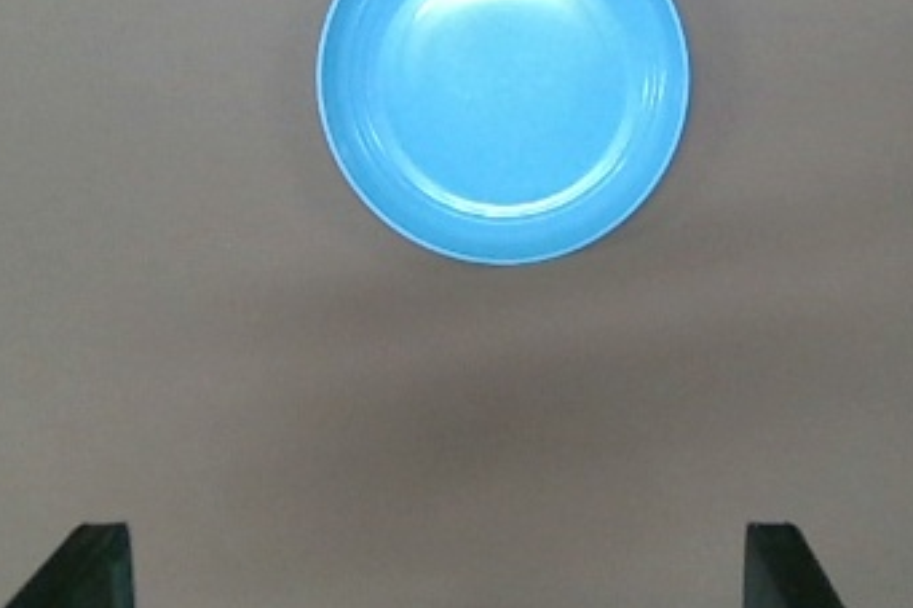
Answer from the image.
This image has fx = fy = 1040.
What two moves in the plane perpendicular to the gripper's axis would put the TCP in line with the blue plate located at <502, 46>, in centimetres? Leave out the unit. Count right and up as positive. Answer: (0.7, 8.5)
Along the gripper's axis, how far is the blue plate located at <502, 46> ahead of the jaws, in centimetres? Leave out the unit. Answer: 41.1
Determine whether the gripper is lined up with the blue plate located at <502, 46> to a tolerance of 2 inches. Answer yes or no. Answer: no
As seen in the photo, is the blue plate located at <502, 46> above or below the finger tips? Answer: above
